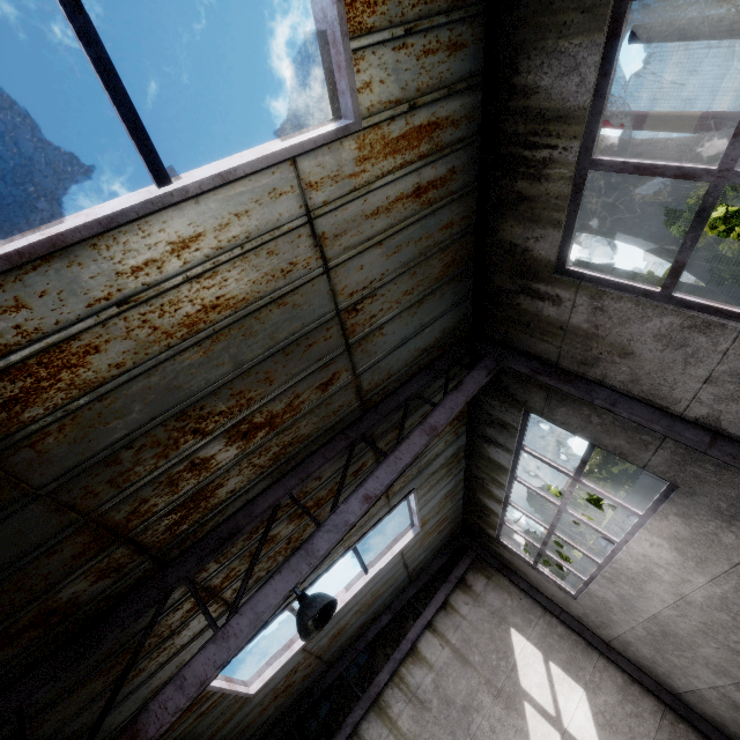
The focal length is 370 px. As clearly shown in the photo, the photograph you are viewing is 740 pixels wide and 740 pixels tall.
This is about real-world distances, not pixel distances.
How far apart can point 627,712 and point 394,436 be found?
8630 millimetres

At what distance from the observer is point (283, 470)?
436 cm

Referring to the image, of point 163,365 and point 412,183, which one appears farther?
point 412,183

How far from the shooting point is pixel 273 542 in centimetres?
495

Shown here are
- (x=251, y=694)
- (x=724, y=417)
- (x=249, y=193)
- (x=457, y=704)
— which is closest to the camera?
(x=249, y=193)

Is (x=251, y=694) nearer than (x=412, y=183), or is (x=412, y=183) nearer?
(x=412, y=183)

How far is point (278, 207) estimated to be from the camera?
9.23ft

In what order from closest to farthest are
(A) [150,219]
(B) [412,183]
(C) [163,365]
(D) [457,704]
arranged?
(A) [150,219] → (C) [163,365] → (B) [412,183] → (D) [457,704]

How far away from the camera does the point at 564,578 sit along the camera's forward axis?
47.6 metres

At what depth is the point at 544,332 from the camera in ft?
15.5

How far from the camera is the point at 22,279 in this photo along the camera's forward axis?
6.81 feet

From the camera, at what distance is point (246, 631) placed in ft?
10.9

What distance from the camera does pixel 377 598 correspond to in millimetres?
9008

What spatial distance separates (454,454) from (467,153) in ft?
18.6

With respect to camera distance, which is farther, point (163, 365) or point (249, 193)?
point (163, 365)

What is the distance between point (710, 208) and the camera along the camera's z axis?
295 cm

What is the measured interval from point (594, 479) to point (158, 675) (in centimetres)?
4000

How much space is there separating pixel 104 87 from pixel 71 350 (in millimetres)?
1534

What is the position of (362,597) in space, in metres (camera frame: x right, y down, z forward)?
(-0.17, 5.08, 8.27)

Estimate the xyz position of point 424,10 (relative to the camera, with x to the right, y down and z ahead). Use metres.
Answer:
(0.42, -2.73, 2.81)

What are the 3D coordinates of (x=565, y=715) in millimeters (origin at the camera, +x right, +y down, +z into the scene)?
(4333, 7630, 8180)

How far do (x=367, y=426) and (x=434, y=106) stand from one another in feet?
11.2

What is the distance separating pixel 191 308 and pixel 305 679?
31.0 ft
